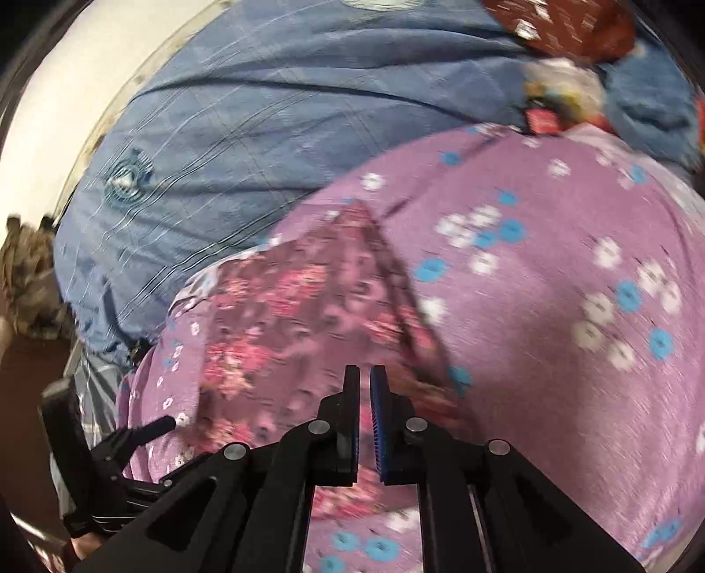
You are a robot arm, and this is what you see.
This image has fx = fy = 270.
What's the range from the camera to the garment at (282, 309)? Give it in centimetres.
That's 22.1 centimetres.
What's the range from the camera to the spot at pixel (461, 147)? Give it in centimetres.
That's 26.9 centimetres.
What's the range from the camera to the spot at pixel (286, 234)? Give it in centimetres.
That's 32.9 centimetres.
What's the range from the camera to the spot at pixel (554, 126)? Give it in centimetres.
That's 24.1 centimetres.
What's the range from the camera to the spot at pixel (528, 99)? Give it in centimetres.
That's 25.6 centimetres.
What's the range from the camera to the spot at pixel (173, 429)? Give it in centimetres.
That's 21.9 centimetres.
